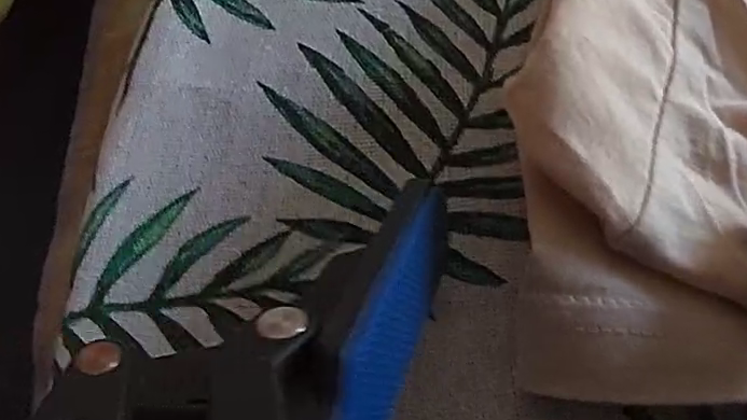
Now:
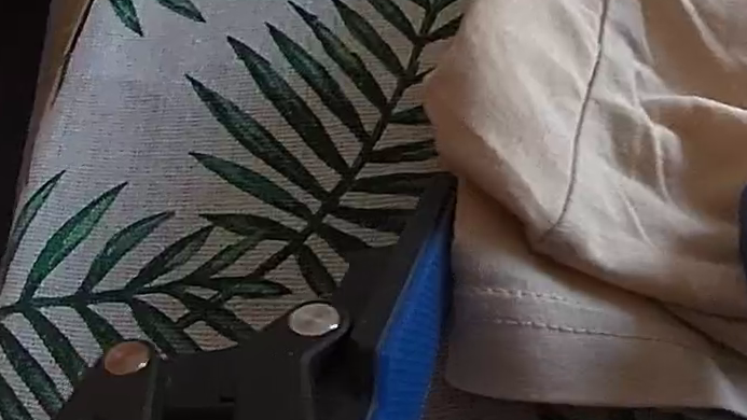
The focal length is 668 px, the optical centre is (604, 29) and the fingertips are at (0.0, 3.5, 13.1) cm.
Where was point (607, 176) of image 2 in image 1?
[686, 178]
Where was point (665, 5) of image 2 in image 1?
[733, 13]
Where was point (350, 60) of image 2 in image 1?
[425, 67]
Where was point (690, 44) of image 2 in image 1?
out of view
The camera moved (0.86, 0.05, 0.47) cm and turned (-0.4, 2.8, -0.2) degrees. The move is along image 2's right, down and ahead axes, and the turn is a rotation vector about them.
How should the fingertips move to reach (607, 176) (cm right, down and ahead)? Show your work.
In image 1: (686, 178)
Lens distortion: small
Corrected for the turn = (686, 178) rotated by (0.4, -2.8, 0.2) degrees = (652, 173)
Disparity in x = 652 - 607 = 45 px
Pixels from centre = 652 - 604 = 48 px
Depth = (focal length * move right - pixels from centre * move ahead) / disparity = (668 * 0.86 - 48 * 0.47) / 45 = (574.48 - 22.56) / 45 = 551.92 / 45 = 12.3 cm
Right of the camera = (x - centre x) * depth / focal length = (607 - 604) * 12.3 / 668 = 0.1 cm
Down from the camera = (y - centre y) * depth / focal length = (176 - 29) * 12.3 / 668 = 2.7 cm
From the fingertips = (right, down, depth) - fingertips = (0.1, 2.7, 12.3) - (0.0, 3.5, 13.1) = (0.1, -0.8, -0.8) cm
Is that point where the fingertips would close? yes
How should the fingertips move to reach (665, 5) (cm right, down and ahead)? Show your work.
In image 1: (733, 13)
Lens distortion: small
Corrected for the turn = (733, 13) rotated by (0.4, -2.8, 0.2) degrees = (700, 9)
Disparity in x = 700 - 665 = 35 px
Pixels from centre = 700 - 604 = 96 px
Depth = (focal length * move right - pixels from centre * move ahead) / disparity = (668 * 0.86 - 96 * 0.47) / 35 = (574.48 - 45.12) / 35 = 529.36 / 35 = 15.1 cm
Right of the camera = (x - centre x) * depth / focal length = (665 - 604) * 15.1 / 668 = 1.4 cm
Down from the camera = (y - centre y) * depth / focal length = (5 - 29) * 15.1 / 668 = -0.5 cm
From the fingertips = (right, down, depth) - fingertips = (1.4, -0.5, 15.1) - (0.0, 3.5, 13.1) = (1.4, -4.0, 2.0) cm
Is that point where the fingertips would close? no
